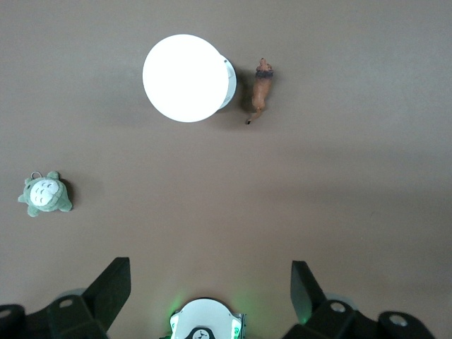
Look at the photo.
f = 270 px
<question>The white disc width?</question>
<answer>11.7 centimeters</answer>
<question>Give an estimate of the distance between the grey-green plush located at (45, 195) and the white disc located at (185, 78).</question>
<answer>45.2 centimeters</answer>
